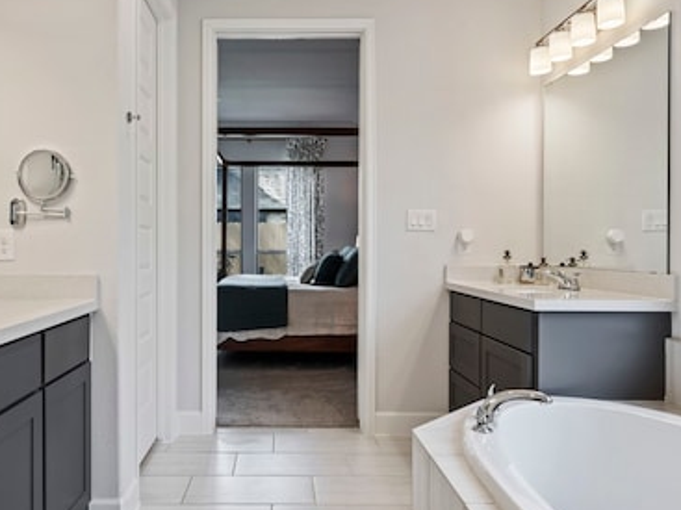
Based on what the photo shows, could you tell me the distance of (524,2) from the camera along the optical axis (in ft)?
11.1

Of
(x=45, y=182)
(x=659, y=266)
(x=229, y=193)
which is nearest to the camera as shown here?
(x=45, y=182)

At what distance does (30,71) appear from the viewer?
2.00 meters

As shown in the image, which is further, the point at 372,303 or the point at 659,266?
the point at 372,303

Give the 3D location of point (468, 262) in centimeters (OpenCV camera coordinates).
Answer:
(69, 4, 335)

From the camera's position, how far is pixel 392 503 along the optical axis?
2432 mm

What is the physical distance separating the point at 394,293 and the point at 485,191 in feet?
2.50

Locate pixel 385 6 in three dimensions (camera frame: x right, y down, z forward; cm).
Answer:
(23, -139, 330)

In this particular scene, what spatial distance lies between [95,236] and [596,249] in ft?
7.27

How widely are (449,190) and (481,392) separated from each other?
3.72 feet

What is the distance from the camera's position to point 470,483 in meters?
1.41

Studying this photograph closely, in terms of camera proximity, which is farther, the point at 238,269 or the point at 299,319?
the point at 238,269

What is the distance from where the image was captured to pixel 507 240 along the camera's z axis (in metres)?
3.37

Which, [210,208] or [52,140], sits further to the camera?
[210,208]

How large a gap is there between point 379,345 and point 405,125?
48.8 inches

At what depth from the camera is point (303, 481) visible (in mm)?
2596

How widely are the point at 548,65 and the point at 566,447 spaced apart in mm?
2042

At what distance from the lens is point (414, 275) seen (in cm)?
332

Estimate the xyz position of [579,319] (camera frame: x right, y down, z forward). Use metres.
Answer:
(0.88, 0.24, 2.30)

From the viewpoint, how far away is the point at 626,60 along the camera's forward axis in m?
2.63

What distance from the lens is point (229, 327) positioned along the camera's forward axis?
15.5 ft

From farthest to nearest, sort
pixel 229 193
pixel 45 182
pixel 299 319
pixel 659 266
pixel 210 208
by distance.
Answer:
1. pixel 229 193
2. pixel 299 319
3. pixel 210 208
4. pixel 659 266
5. pixel 45 182

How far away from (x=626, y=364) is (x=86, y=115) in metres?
2.19
